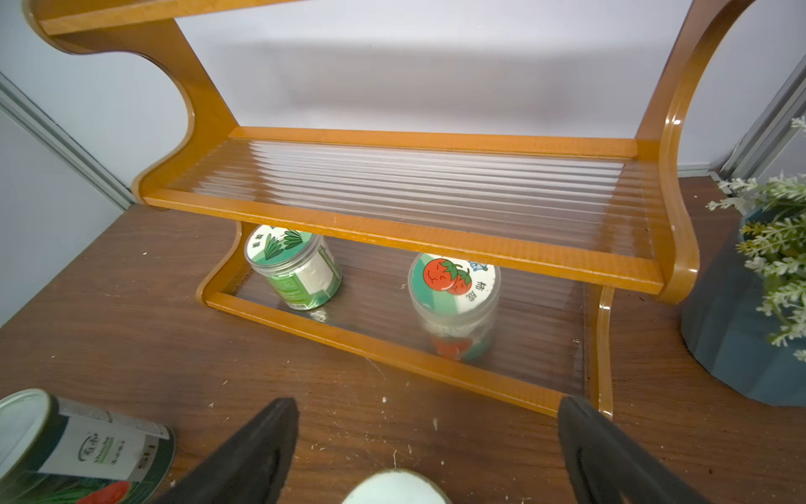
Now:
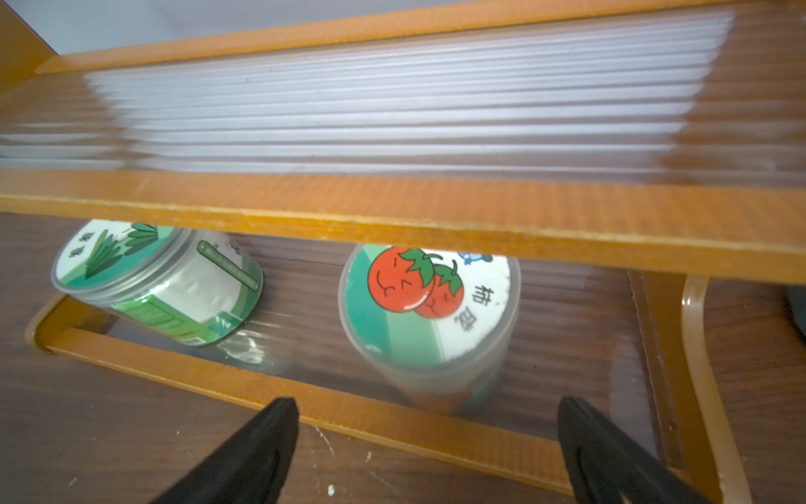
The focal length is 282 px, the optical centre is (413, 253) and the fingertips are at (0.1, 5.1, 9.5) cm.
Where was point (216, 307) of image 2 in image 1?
[320, 286]
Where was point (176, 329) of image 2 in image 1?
[297, 296]
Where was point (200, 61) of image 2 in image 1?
[334, 145]
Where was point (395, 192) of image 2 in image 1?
[447, 236]
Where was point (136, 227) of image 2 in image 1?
[287, 234]
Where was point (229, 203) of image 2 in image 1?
[380, 233]
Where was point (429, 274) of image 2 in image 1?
[454, 274]
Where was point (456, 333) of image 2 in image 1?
[466, 302]
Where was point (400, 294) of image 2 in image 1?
[439, 282]
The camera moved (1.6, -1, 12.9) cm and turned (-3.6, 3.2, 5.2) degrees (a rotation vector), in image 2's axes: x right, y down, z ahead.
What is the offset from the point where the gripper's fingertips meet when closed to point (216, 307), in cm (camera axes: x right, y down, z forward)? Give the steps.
Match in image 1: (320, 286)
Lens distortion: small
With the camera's turn undone = (320, 286) rotated by (3.6, -3.2, -5.2) degrees = (306, 278)
Disparity in x = 306 - 216 = 90 px
Pixels from centre = 306 - 413 = -107 px
Depth = (focal length * move right - pixels from centre * move ahead) / disparity = (282 * 1.6 - (-107) * 12.9) / 90 = (451.2 - (-1380.3)) / 90 = 1831.5 / 90 = 20.4 cm
Right of the camera ~ -14.4 cm
Down from the camera ~ 3.6 cm
From the fingertips = (right, down, depth) - fingertips = (-14.4, 3.6, 20.4) - (0.1, 5.1, 9.5) = (-14.5, -1.5, 10.9) cm
Is that point where the fingertips would close? no
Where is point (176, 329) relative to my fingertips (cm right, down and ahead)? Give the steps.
Match in image 1: (297, 296)
Lens distortion: small
With the camera's turn undone = (297, 296) rotated by (3.6, -3.2, -5.2) degrees = (283, 290)
Disparity in x = 283 - 176 = 107 px
Pixels from centre = 283 - 413 = -130 px
Depth = (focal length * move right - pixels from centre * move ahead) / disparity = (282 * 1.6 - (-130) * 12.9) / 107 = (451.2 - (-1677)) / 107 = 2128.2 / 107 = 19.9 cm
Right of the camera ~ -16.8 cm
Down from the camera ~ 5.0 cm
From the fingertips = (right, down, depth) - fingertips = (-16.8, 5.0, 19.9) - (0.1, 5.1, 9.5) = (-16.9, -0.1, 10.4) cm
Is that point where the fingertips would close? no
